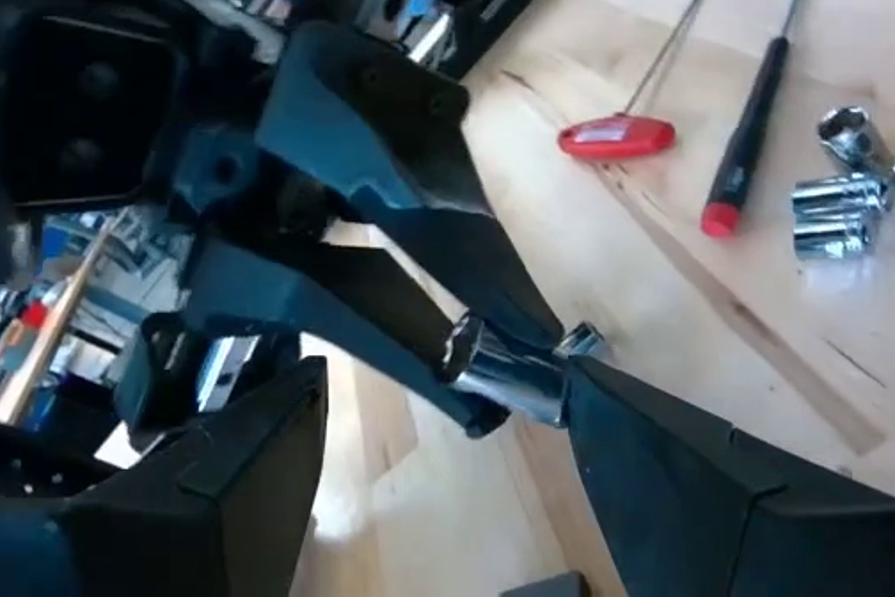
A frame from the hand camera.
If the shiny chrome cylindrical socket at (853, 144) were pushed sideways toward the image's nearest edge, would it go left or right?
right
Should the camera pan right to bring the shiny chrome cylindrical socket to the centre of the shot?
yes
